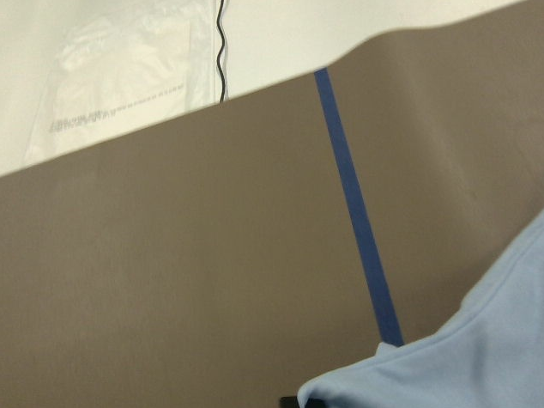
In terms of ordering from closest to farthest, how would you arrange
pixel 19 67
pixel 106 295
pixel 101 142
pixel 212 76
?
1. pixel 106 295
2. pixel 101 142
3. pixel 212 76
4. pixel 19 67

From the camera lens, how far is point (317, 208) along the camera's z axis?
0.813 feet

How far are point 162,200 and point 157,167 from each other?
32mm

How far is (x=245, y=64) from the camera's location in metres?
0.501

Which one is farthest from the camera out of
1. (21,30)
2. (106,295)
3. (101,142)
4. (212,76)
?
(21,30)

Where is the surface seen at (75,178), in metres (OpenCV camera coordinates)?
(-0.164, -0.021, 0.333)

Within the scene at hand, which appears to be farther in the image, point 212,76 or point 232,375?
point 212,76

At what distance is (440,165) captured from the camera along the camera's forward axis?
0.774ft

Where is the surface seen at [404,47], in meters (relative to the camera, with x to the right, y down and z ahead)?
(0.095, -0.112, 0.286)

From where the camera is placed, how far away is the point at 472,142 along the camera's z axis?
0.777ft

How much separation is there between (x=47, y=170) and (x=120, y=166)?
0.078 m

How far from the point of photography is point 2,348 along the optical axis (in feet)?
0.890

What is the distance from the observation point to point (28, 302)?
283 millimetres

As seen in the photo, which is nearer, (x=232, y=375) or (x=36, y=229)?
(x=232, y=375)

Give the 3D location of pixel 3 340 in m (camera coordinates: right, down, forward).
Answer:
(-0.186, 0.094, 0.274)

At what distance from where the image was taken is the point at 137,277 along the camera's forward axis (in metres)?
0.265

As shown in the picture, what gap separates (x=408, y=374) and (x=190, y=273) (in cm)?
14.0

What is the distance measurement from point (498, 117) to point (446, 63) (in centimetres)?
5.6

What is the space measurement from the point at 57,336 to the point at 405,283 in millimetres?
223

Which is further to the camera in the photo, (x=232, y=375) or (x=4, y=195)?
(x=4, y=195)

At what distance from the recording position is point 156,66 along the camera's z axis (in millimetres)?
554

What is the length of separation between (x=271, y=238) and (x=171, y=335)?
3.27 inches

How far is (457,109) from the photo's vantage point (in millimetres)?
251
